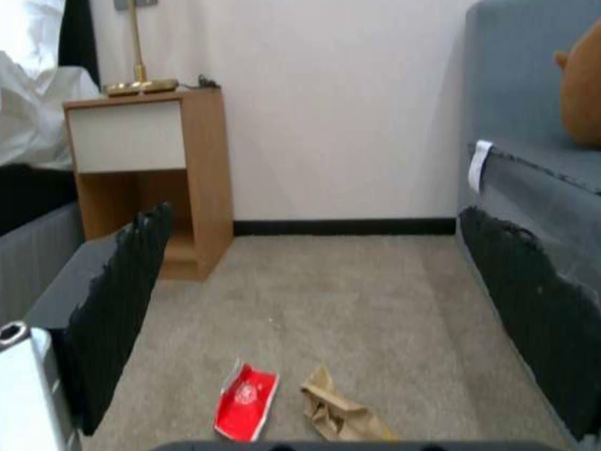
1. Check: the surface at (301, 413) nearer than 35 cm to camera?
nope
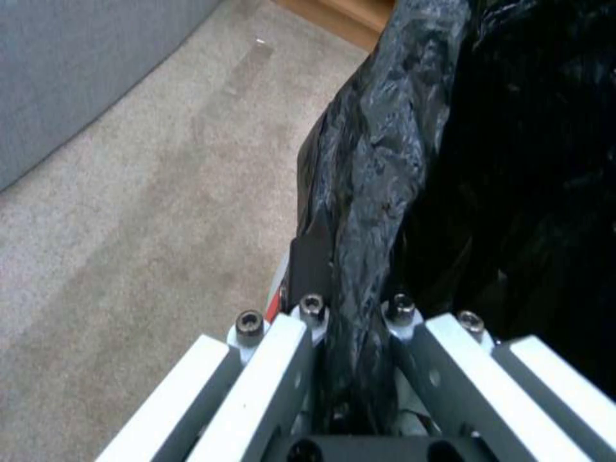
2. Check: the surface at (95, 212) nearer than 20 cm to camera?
nope
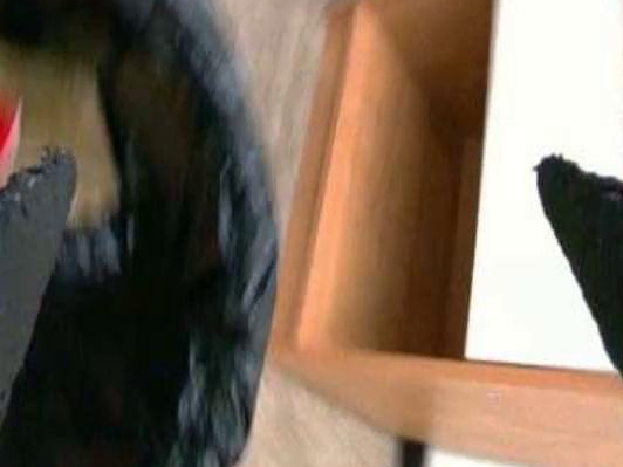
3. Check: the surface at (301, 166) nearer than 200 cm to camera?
yep
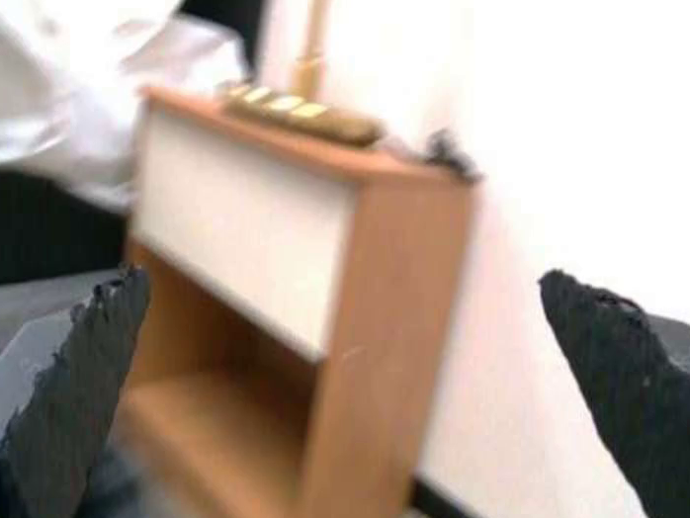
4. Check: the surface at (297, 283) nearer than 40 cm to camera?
nope
